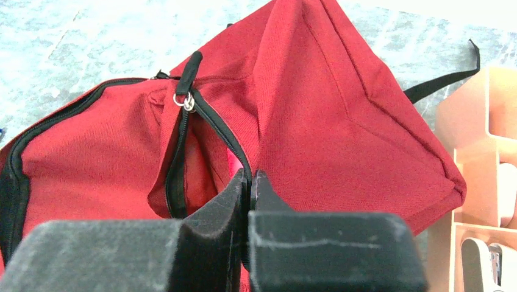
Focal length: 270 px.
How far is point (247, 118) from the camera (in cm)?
20.5
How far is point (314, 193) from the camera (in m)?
0.227
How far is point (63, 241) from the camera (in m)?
0.032
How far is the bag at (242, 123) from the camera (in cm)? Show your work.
Real size: about 38.1 cm
Opposite edges: (11, 140), (416, 111)
Size in pixels = sqrt((416 - 11)^2 + (140 - 111)^2) = 406 px
Depth = focal length * real size / size in pixels = 270 * 38.1 / 406 = 25.3 cm
